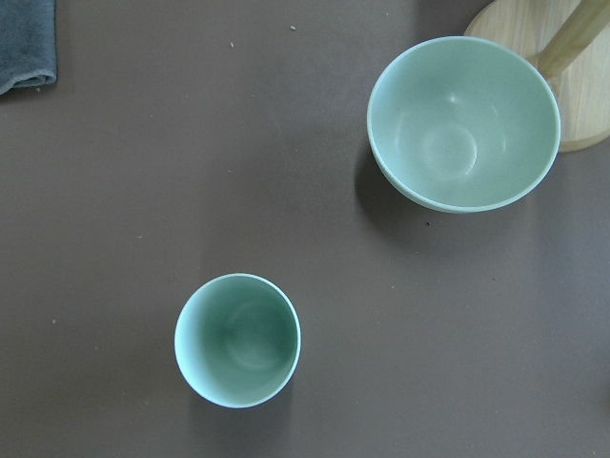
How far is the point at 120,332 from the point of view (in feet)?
1.15

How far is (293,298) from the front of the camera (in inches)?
13.73

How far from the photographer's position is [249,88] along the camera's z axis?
0.39 m

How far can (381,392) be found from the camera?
33.1 cm

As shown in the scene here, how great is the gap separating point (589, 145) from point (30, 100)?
0.48 m

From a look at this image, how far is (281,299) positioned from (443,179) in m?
0.17

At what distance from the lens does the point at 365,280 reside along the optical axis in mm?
349

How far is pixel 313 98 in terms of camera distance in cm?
38.4

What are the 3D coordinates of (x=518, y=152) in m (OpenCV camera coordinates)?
(0.159, -0.057, 0.331)

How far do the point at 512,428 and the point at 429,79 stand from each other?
27.0cm

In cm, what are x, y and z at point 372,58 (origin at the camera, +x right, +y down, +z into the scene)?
(5.8, -14.9, 38.9)

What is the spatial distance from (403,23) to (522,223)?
0.20 m

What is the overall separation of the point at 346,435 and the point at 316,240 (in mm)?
148

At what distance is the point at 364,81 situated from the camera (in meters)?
0.39

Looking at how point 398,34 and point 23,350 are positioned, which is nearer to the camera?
point 23,350

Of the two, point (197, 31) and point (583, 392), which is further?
point (197, 31)

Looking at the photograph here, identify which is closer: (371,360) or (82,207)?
(371,360)

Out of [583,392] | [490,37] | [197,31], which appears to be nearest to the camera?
[583,392]

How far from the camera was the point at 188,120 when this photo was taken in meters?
0.39

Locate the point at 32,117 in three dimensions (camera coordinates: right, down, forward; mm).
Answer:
(-244, -98, 392)

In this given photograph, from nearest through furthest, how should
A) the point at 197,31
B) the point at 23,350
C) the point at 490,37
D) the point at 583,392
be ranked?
the point at 583,392 < the point at 23,350 < the point at 490,37 < the point at 197,31

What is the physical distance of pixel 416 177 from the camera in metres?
0.35

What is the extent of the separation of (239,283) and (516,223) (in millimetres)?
224
